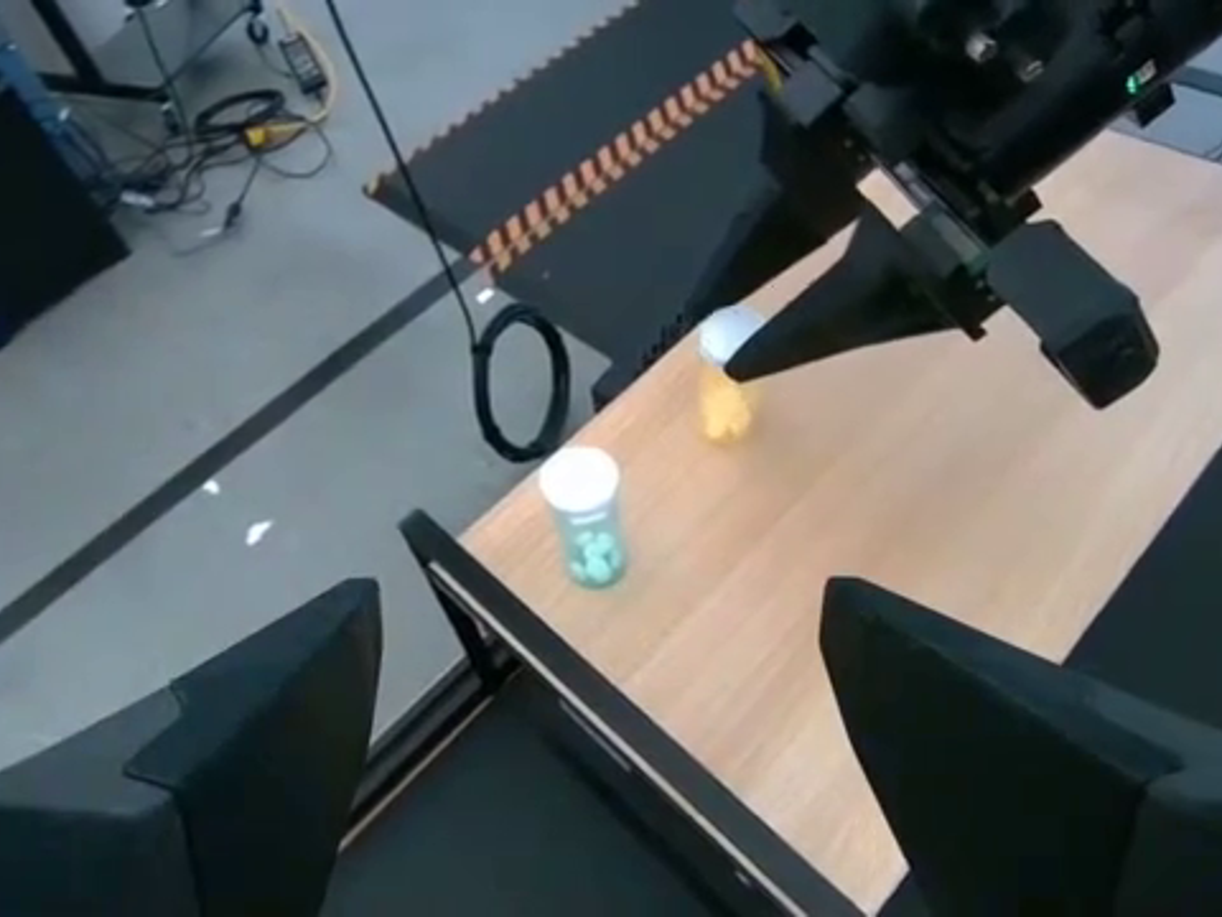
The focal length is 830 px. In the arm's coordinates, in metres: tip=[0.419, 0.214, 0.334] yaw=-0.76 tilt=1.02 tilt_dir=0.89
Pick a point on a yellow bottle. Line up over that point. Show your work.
Yellow bottle: at (729, 327)
Spot straight below the gripper: (655, 893)
Offset right in the image ≈ 0.043 m
Offset up in the image ≈ 0.165 m
Image right, in the arm's axes = (cos(yaw), sin(yaw)) = (cos(-0.76), sin(-0.76)) = (0.725, -0.689)
Image up, in the arm's axes = (-sin(yaw), cos(yaw)) = (0.689, 0.725)
Move = offset right × image right + offset up × image up = 0.043 × (0.725, -0.689) + 0.165 × (0.689, 0.725) = (0.145, 0.090) m
New position = tip + move = (0.419, 0.214) + (0.145, 0.090) = (0.564, 0.304) m
Distance to move = √(0.145² + 0.090²) = 0.171 m
Lined up before the move (within 0.02 m)? 0.171 ≥ 0.02, so no
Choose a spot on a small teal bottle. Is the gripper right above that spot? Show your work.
Small teal bottle: at (576, 475)
Spot straight below the gripper: (655, 893)
Offset right in the image ≈ -0.013 m
Offset up in the image ≈ 0.114 m
Image right, in the arm's axes = (cos(yaw), sin(yaw)) = (cos(-0.76), sin(-0.76)) = (0.725, -0.689)
Image up, in the arm's axes = (-sin(yaw), cos(yaw)) = (0.689, 0.725)
Move = offset right × image right + offset up × image up = -0.013 × (0.725, -0.689) + 0.114 × (0.689, 0.725) = (0.069, 0.092) m
New position = tip + move = (0.419, 0.214) + (0.069, 0.092) = (0.488, 0.306) m
Distance to move = √(0.069² + 0.092²) = 0.115 m
Lined up (within 0.02 m)? 0.115 ≥ 0.02, so no
